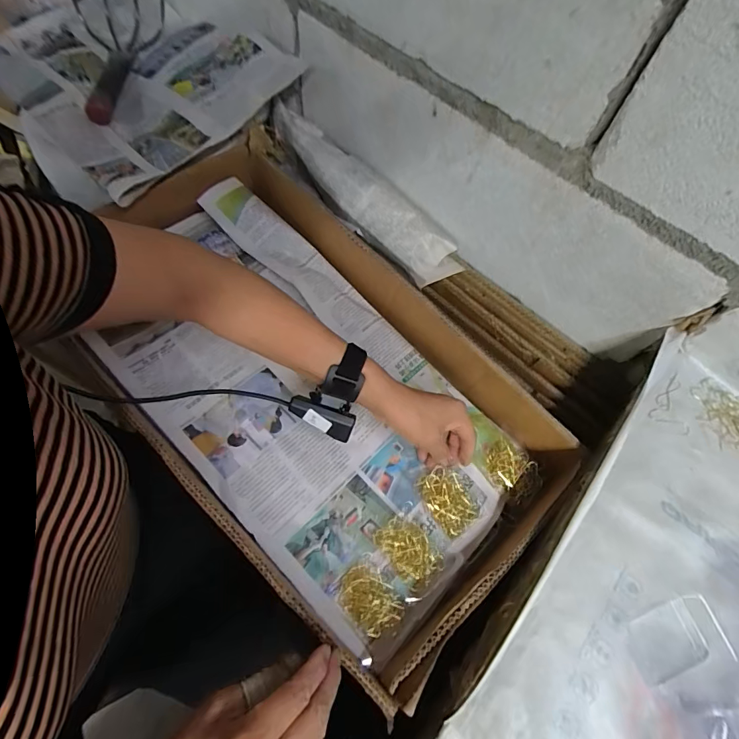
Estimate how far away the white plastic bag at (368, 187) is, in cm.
59.2
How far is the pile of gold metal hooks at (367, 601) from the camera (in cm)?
41.2
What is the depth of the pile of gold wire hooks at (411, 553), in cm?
43.4
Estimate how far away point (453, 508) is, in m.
0.45
